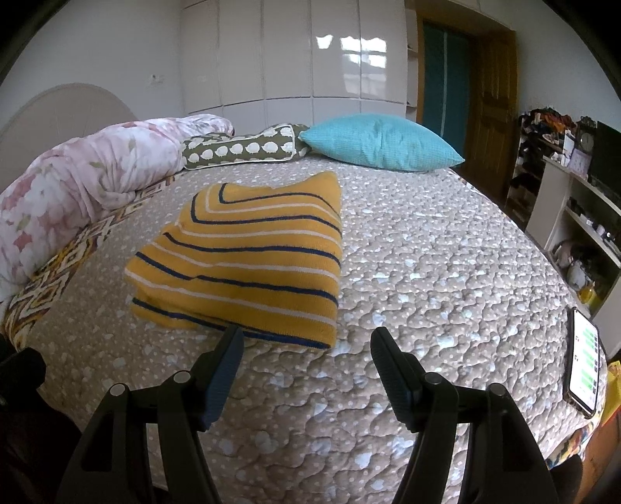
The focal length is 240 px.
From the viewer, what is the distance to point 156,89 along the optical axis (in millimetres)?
1314

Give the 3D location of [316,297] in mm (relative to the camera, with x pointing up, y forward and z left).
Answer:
(-24, 186, -9)

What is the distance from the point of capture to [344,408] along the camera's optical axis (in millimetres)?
148

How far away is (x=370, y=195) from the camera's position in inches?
17.17

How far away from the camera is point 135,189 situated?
0.57 meters

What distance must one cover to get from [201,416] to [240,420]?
0.10 m

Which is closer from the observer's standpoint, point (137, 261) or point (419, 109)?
point (137, 261)

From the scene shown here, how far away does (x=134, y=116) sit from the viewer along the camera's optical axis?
1.19 meters

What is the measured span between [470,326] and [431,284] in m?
0.07

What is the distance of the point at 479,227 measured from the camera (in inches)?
13.22

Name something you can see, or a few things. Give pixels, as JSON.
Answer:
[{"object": "phone", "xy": [583, 365]}]

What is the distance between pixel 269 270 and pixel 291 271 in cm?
1.9

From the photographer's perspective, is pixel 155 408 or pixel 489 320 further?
pixel 489 320

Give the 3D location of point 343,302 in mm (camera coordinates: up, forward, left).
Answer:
(-34, 225, -36)

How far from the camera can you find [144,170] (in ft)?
1.80

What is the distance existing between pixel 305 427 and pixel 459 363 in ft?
0.45

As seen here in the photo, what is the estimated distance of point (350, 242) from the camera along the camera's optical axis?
308 mm
